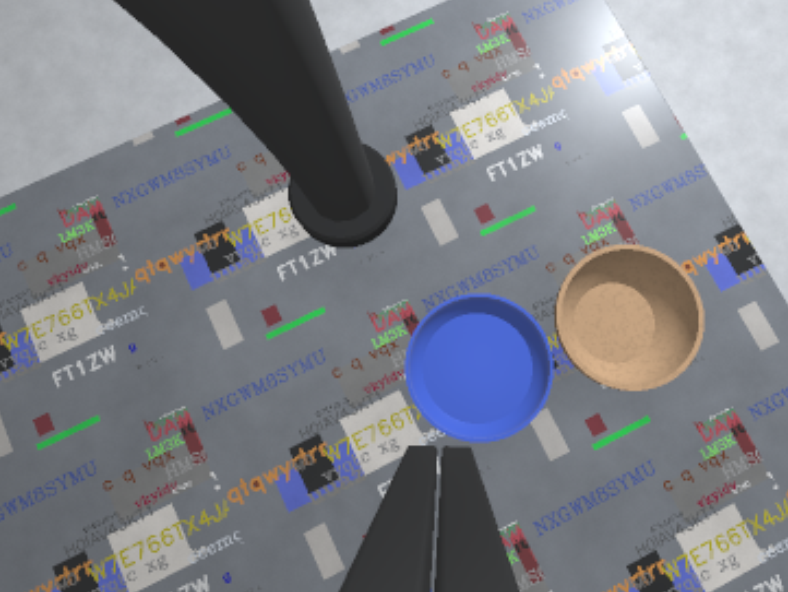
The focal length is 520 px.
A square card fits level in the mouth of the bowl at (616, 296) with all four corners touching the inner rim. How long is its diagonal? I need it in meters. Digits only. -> 0.10
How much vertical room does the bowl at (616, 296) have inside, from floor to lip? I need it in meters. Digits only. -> 0.04
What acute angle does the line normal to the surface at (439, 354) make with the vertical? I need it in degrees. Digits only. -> 0
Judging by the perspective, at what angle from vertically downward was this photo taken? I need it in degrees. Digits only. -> 12
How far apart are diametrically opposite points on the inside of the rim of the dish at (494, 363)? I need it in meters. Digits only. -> 0.11
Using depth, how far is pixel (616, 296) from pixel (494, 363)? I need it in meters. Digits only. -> 0.12
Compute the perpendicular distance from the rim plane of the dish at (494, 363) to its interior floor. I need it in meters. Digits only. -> 0.02
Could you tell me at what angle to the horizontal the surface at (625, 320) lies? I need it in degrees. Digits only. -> 0
